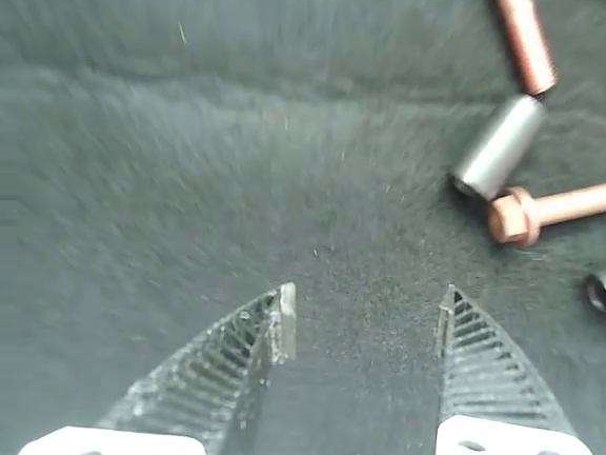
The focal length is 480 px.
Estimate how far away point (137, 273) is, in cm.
16.4
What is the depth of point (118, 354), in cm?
16.7
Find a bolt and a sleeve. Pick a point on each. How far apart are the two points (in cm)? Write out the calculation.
Bolt: pixel (584, 204), depth ≈ 15.4 cm
Sleeve: pixel (500, 147), depth ≈ 14.7 cm
Offset in the image plane ≈ 3.4 cm
Depth offset = 15.4 - 14.7 = 0.7 cm
Total distance = √(offset in the image plane² + depth offset²) = √(3.4² + 0.7²) = 3.5 cm
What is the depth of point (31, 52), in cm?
15.5
